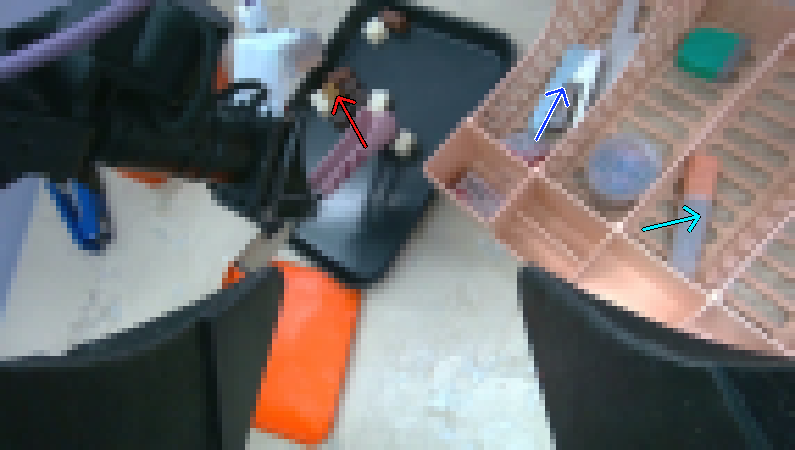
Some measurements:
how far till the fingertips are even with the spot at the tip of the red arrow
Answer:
14.5 inches
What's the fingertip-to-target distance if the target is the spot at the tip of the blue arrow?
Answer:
13.9 inches
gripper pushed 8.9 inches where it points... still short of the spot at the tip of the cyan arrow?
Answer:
no
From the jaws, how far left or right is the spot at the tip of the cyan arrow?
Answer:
right: 10.5 inches
